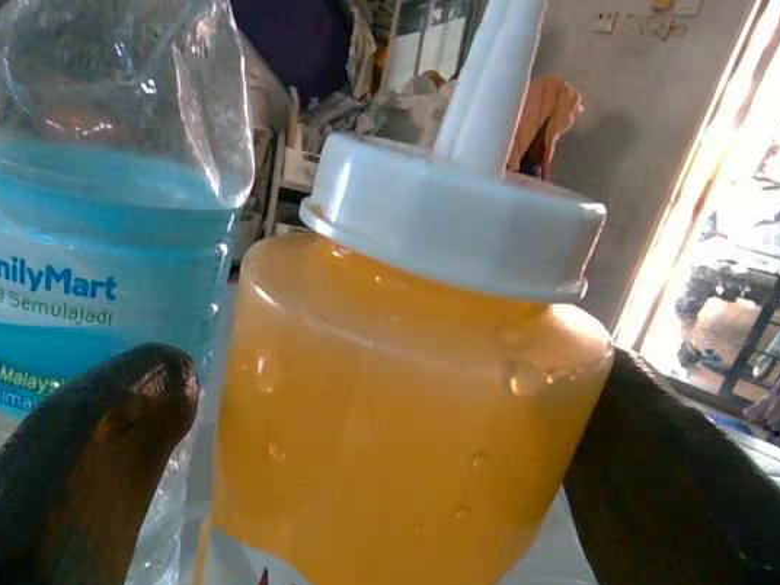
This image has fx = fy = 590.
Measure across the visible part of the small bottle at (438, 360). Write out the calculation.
Real size ~ 4.8 cm
Opposite edges: (234, 329), (601, 385)
Size in the image = sqrt((601 - 234)**2 + (385 - 329)**2) = 371 px
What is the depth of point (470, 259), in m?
0.067
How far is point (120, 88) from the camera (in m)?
0.111
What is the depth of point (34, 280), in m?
0.113
